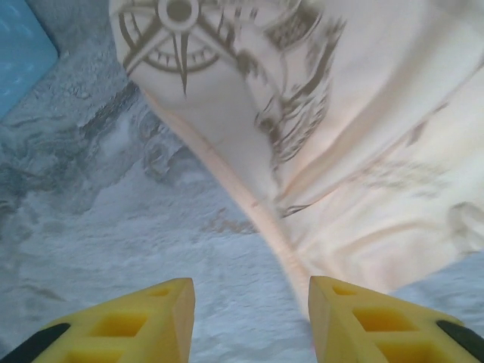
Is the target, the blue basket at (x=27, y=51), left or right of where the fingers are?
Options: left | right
left
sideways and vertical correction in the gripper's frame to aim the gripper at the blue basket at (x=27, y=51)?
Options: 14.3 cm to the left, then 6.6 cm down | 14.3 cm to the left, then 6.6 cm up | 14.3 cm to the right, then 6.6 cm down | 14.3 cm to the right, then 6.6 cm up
14.3 cm to the left, then 6.6 cm up
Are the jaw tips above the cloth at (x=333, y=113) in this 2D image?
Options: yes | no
no
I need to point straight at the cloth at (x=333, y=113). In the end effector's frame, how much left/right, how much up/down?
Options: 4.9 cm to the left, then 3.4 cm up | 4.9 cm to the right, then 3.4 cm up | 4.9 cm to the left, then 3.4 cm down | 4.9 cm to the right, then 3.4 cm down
4.9 cm to the right, then 3.4 cm up
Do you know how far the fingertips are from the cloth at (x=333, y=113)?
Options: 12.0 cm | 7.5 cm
12.0 cm
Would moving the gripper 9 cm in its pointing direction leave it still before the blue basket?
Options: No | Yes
Yes
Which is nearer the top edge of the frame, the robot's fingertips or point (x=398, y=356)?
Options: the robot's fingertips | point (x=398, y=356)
the robot's fingertips
